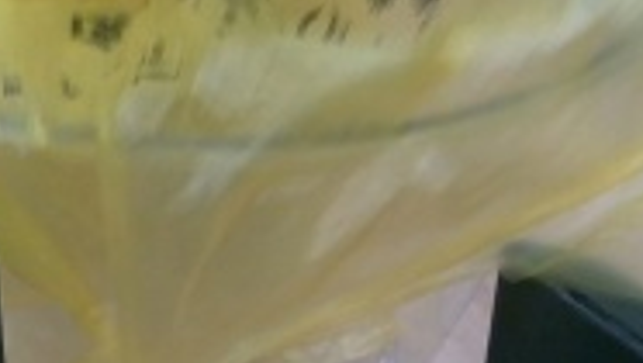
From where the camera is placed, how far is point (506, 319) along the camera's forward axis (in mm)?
99

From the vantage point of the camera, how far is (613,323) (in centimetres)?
8.4

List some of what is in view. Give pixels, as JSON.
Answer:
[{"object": "yellow plastic bag", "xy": [198, 174]}]

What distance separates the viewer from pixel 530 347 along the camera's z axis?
9.5 cm

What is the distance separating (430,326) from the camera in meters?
0.26
